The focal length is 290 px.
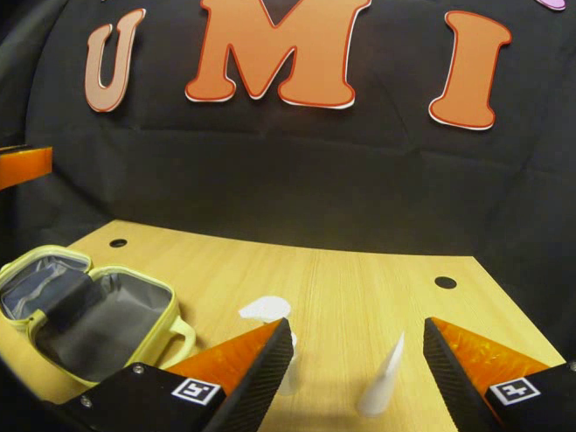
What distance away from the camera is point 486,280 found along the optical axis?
1.696ft

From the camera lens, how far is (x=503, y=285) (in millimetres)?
644

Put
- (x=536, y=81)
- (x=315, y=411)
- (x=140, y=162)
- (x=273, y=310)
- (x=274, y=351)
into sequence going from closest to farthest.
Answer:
(x=274, y=351)
(x=273, y=310)
(x=315, y=411)
(x=536, y=81)
(x=140, y=162)

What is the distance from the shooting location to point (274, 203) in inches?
24.95

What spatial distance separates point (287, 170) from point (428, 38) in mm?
423

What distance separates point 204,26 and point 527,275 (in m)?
1.131

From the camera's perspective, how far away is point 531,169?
18.14 inches

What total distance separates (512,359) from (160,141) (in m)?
0.701

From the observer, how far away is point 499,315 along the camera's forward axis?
39.8 cm

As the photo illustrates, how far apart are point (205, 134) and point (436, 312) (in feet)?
2.008

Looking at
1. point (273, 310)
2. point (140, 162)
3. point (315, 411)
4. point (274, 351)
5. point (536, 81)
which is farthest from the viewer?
point (140, 162)

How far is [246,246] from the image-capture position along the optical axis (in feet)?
2.267

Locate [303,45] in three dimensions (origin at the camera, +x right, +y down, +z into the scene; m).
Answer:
(0.009, -0.355, 0.433)

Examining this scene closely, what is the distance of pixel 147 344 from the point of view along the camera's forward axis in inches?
10.99

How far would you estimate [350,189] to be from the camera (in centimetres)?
58.0

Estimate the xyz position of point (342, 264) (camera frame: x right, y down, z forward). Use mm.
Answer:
(119, 125, 617)

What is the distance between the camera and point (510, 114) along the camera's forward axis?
1.374 feet

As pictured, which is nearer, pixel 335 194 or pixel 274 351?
pixel 274 351

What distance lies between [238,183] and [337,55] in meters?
0.365

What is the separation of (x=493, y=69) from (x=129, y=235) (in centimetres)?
98.6

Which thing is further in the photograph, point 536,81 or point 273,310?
point 536,81

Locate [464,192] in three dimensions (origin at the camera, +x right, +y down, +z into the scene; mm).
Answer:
(386, -56, 532)

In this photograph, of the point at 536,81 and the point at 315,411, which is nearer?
the point at 315,411
